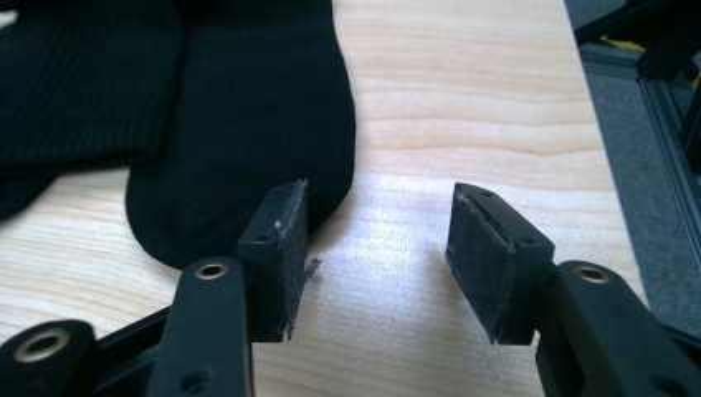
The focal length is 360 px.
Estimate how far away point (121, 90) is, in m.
0.144
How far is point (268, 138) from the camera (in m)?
0.135
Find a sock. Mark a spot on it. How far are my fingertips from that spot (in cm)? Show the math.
Where the fingertips would meet: at (378, 219), depth ≈ 11.2 cm
Sock: at (262, 133), depth ≈ 13.7 cm
Forward = object depth - fingertip depth = 13.7 - 11.2 = 2.5 cm
Right of the fingertips ≈ -4.2 cm
Down from the fingertips ≈ -3.1 cm
Total distance = √(forward² + right² + down²) = √(2.5² + (-4.2)² + (-3.1)²) = 5.8 cm
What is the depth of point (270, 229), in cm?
7.3
